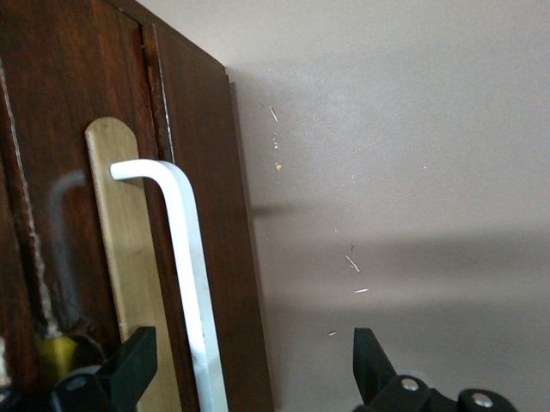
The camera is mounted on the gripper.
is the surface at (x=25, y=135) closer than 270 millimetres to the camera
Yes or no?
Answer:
Yes
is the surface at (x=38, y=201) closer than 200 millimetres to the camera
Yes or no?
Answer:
Yes
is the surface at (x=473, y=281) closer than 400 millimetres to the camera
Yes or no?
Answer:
Yes
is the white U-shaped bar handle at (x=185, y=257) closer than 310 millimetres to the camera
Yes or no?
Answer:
Yes
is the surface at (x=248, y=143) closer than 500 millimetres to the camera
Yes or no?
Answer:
Yes
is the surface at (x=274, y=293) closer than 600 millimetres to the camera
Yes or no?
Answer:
Yes
